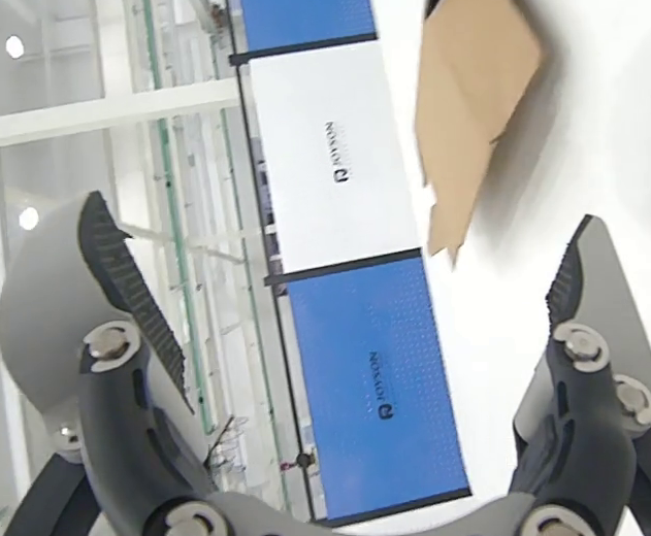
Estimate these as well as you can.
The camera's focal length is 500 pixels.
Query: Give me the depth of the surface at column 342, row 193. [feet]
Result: around 9.4 feet
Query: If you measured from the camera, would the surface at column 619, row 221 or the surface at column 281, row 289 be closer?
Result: the surface at column 619, row 221
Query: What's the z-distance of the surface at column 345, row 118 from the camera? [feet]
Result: around 9.5 feet
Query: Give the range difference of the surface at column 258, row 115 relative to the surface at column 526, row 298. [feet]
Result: around 8.8 feet
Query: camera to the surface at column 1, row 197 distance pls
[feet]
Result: around 13.0 feet
